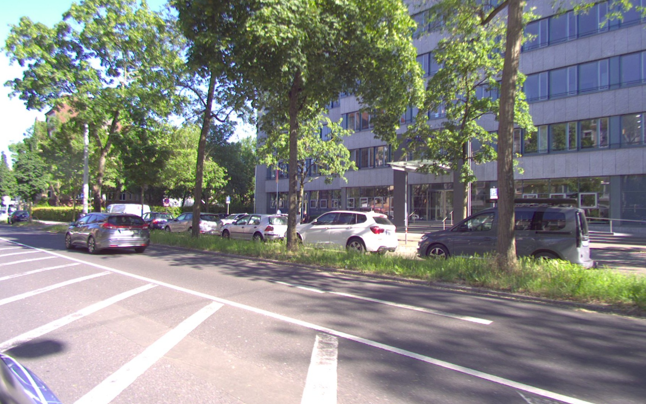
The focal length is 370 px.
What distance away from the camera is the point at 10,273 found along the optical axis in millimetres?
8749

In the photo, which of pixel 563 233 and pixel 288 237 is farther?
pixel 288 237

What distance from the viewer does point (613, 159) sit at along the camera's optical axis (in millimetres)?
23393

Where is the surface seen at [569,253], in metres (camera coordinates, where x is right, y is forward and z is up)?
(5.73, 8.55, -1.15)

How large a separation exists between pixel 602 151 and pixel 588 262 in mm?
19896

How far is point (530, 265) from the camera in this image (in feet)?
26.6

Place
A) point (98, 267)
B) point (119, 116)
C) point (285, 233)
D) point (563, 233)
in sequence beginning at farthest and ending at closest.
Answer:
point (119, 116) → point (285, 233) → point (98, 267) → point (563, 233)

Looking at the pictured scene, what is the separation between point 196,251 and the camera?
568 inches

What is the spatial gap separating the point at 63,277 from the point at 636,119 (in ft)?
97.8

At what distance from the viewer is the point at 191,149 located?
129 feet

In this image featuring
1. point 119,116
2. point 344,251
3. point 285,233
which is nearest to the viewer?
point 344,251

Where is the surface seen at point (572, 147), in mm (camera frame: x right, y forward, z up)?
(16958, 25015, 3599)

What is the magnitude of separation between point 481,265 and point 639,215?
2178 centimetres

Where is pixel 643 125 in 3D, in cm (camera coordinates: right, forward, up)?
(1980, 2258, 461)

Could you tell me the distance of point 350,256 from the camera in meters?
10.9

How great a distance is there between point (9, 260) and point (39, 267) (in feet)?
9.04

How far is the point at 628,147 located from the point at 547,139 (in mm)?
4652

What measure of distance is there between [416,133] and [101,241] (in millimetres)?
17458

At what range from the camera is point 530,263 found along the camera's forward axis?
8.12 m

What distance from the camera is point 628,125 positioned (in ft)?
75.9

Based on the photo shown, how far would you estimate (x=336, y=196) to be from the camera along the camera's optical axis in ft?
142

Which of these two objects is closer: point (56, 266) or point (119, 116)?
point (56, 266)

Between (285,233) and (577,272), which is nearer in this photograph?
(577,272)
